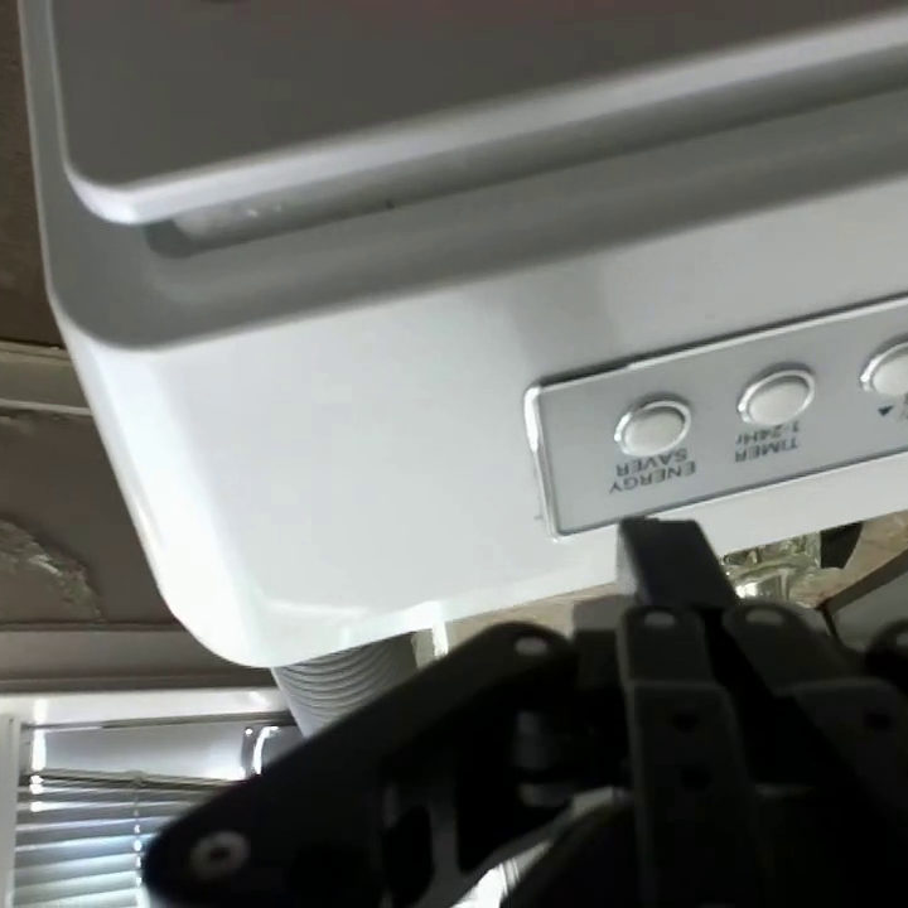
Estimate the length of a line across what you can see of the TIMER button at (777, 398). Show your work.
Physical size ≈ 1.5 cm
Edge pixels: (741, 413), (814, 385)
Size in the image = √((814 − 741)² + (413 − 385)²) = 78 px
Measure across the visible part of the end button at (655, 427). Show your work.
Physical size ≈ 1.5 cm
Edge pixels: (615, 434), (688, 423)
Size in the image = √((688 − 615)² + (434 − 423)²) = 74 px
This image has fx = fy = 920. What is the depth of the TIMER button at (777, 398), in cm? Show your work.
Depth = focal length × physical size ÷ size in the image = 920 × 1.5 ÷ 78 = 17.7 cm
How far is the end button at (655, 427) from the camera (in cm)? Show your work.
Depth = focal length × physical size ÷ size in the image = 920 × 1.5 ÷ 74 = 18.6 cm
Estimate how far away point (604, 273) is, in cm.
15.5
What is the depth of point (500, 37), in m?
0.14
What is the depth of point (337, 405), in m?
0.17
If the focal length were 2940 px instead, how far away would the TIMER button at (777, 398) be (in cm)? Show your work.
Depth = focal length × physical size ÷ size in the image = 2940 × 1.5 ÷ 78 = 56.5 cm
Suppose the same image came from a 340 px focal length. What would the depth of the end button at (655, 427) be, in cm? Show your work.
Depth = focal length × physical size ÷ size in the image = 340 × 1.5 ÷ 74 = 6.9 cm
